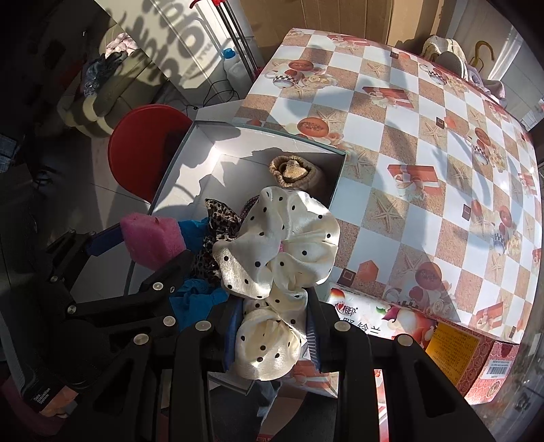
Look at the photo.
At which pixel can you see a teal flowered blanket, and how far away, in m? This photo doesn't show any teal flowered blanket.
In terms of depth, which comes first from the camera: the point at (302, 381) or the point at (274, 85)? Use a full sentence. Of the point at (302, 381) and the point at (274, 85), the camera is closer to the point at (302, 381).
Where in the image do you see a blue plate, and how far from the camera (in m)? I can't find the blue plate in this picture.
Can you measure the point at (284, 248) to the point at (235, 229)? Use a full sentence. In the real scene, the point at (284, 248) and the point at (235, 229) are separated by 0.172 m, point to point.
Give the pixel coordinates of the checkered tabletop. (425, 143)
